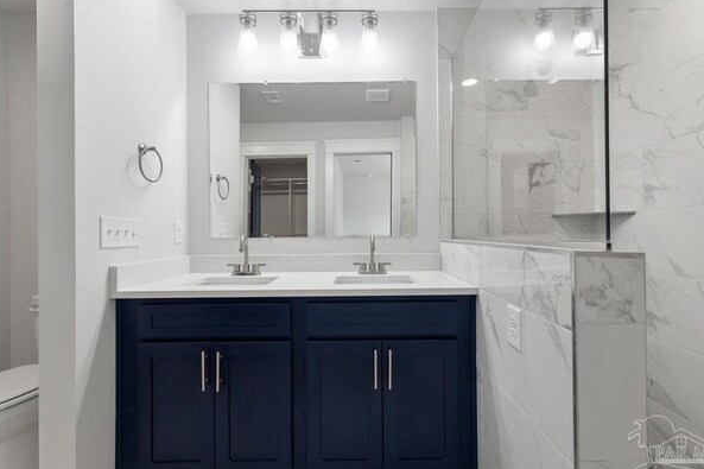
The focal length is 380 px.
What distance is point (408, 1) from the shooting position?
206 centimetres

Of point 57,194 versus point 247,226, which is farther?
point 247,226

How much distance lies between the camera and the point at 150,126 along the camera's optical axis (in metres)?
1.79

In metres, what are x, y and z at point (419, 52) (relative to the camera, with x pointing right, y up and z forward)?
(0.39, 1.04, 2.16)

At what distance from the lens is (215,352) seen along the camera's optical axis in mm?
1539

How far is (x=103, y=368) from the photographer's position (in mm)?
1482

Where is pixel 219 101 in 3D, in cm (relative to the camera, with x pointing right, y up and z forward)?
(-76, 77, 221)

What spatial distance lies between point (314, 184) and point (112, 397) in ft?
4.40

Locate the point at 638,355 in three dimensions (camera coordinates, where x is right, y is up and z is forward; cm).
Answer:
(62, -26, 81)

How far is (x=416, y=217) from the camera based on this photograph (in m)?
2.17

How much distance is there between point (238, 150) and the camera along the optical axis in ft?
7.22

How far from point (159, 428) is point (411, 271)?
137cm

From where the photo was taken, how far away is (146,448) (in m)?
1.54

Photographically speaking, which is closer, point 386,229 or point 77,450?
point 77,450

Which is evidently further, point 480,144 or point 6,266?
point 6,266

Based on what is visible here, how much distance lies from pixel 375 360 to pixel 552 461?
2.34ft

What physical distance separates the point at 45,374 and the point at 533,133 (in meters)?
1.77

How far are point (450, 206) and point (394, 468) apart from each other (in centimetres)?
132

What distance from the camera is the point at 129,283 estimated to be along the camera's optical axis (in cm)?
158

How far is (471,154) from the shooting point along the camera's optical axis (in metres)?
1.70

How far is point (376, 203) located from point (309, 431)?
1.19 m
